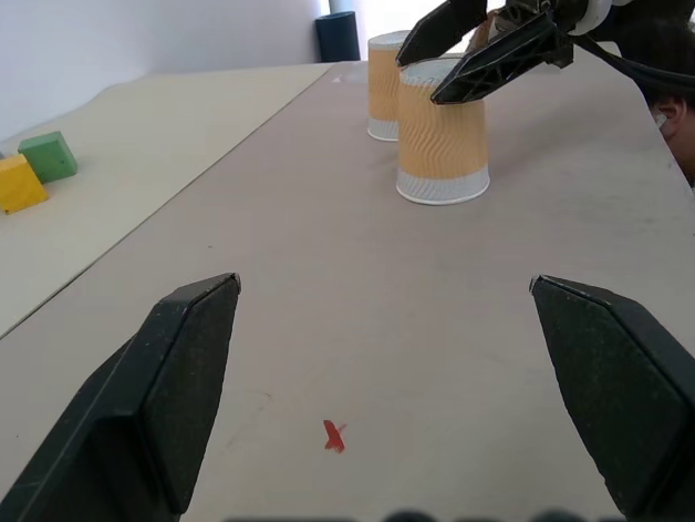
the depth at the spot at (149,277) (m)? I'd say 0.29 metres.
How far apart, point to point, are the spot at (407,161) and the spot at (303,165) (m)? ~0.12 metres
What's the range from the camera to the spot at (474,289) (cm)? 23 centimetres.
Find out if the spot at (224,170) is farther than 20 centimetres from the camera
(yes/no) Yes
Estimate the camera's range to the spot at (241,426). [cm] It's roughly 18 centimetres from the lens.
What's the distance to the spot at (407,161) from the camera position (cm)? The depth is 30 centimetres.
